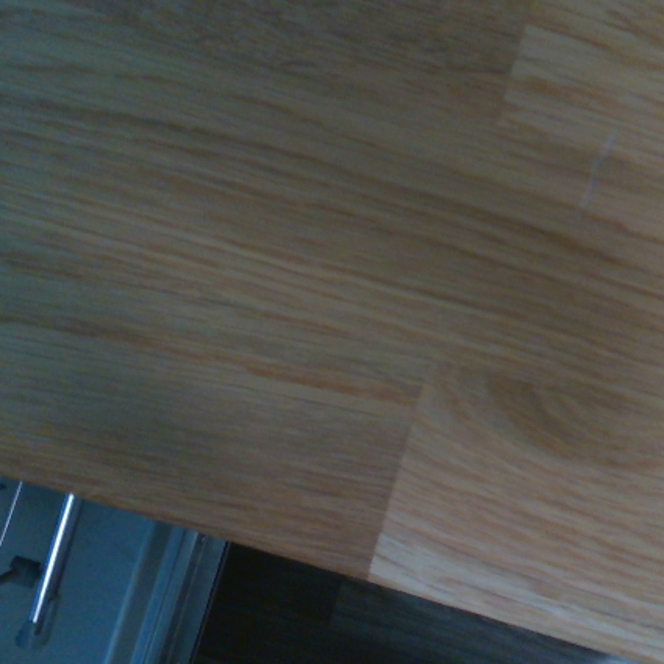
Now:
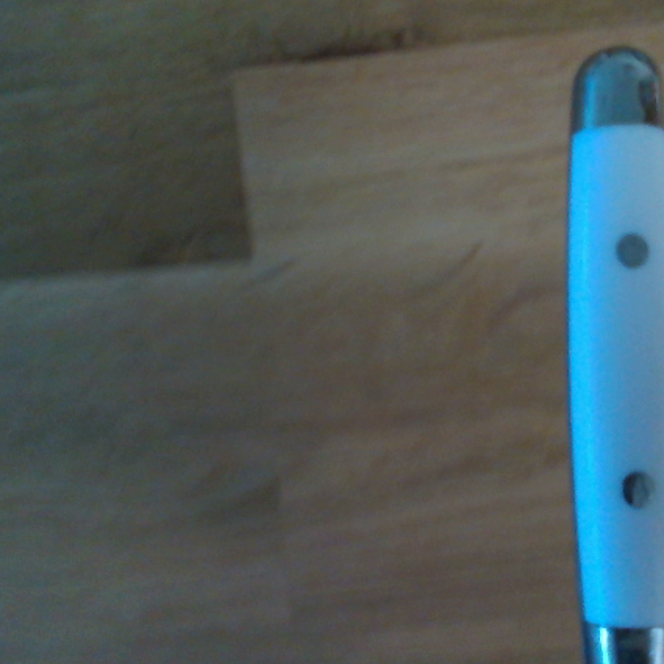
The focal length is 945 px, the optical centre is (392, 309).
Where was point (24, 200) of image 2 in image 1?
out of view
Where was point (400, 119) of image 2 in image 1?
out of view
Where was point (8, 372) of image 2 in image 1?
out of view
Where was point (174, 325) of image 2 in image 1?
out of view
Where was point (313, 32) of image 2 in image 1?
out of view
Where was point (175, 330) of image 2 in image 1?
out of view
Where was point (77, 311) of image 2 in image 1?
out of view
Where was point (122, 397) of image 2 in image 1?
out of view
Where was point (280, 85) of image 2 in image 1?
out of view
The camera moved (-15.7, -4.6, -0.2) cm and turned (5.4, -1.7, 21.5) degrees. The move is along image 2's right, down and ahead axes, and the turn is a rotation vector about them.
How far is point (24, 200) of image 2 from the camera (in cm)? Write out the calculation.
In image 1: out of view, so can't triangulate
Depth: about 23.2 cm
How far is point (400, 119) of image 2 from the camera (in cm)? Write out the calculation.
In image 1: out of view, so can't triangulate
Depth: about 22.7 cm
